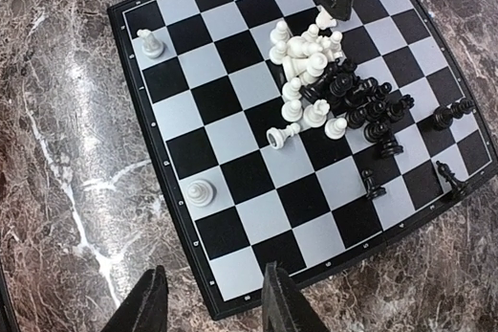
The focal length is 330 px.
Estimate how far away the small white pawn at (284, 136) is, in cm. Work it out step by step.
True size ≈ 2.3 cm
Edges: (267, 140), (298, 133)
Size in pixels = √((298 - 267)² + (140 - 133)²) = 32 px
Depth = focal length × true size / size in pixels = 330 × 2.3 / 32 = 23.7 cm
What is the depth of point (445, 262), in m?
0.215
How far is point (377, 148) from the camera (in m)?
0.230
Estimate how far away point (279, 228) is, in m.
0.223
